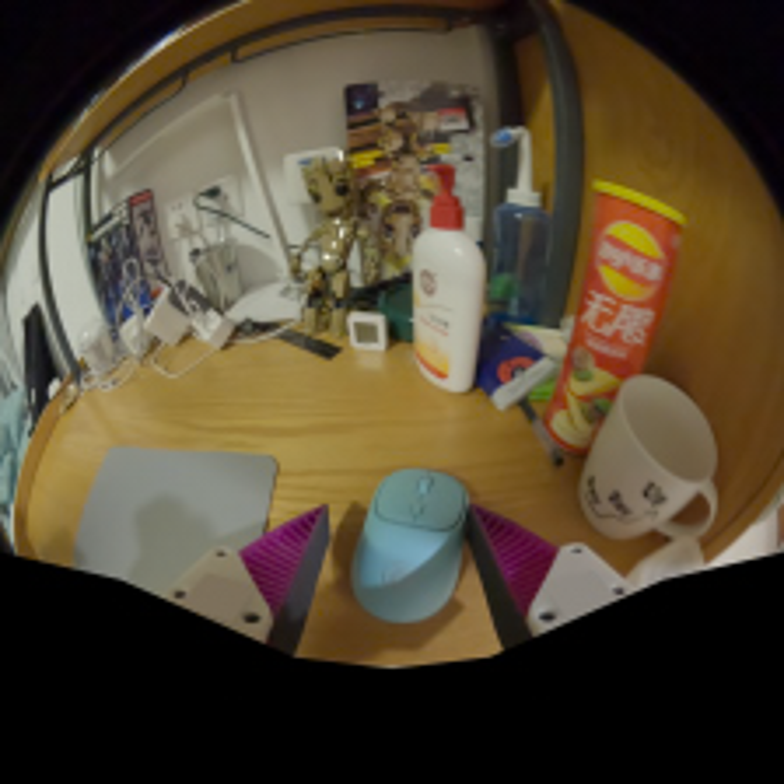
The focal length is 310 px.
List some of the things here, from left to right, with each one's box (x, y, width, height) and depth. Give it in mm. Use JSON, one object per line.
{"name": "white power adapter", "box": [144, 287, 45, 59], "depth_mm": 385}
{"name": "white power adapter", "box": [192, 312, 42, 38], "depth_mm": 368}
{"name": "gold figurine", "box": [290, 158, 70, 178], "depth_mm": 310}
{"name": "small white square clock", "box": [346, 312, 42, 38], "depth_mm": 344}
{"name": "white pump bottle", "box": [413, 164, 73, 228], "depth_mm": 216}
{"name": "blue transparent bottle", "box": [486, 126, 64, 200], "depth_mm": 341}
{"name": "red chip can", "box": [542, 182, 144, 273], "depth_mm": 170}

